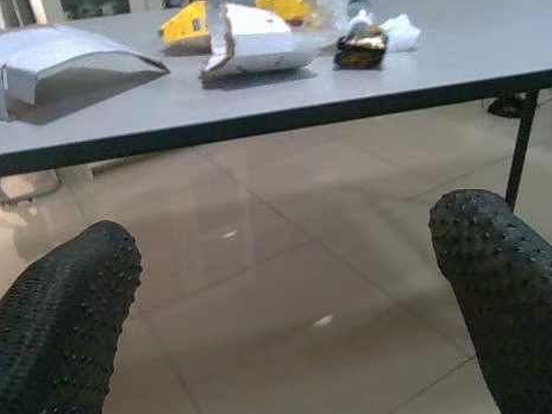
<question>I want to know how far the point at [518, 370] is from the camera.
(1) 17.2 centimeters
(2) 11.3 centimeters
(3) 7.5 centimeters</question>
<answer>3</answer>
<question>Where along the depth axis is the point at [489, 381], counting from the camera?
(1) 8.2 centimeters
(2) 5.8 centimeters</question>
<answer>1</answer>
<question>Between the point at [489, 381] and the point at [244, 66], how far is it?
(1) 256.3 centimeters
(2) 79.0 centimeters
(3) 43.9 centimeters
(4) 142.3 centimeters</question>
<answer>3</answer>
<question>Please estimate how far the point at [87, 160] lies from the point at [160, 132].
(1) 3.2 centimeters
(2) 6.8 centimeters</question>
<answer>2</answer>
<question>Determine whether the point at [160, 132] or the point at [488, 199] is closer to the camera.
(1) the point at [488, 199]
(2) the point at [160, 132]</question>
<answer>1</answer>
